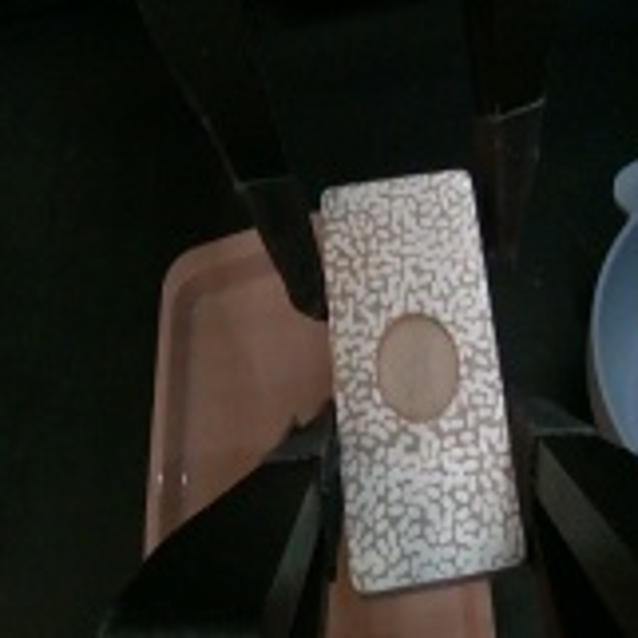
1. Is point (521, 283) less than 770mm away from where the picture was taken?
Yep.
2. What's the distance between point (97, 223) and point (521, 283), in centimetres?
That's roughly 25.4cm.
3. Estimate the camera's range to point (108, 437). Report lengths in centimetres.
Maybe 33.1cm.
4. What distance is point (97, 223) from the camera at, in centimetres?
It's roughly 39.7cm from the lens.
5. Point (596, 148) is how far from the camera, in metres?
Somewhere near 0.350m.
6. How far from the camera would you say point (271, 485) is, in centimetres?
Its depth is about 10.4cm.
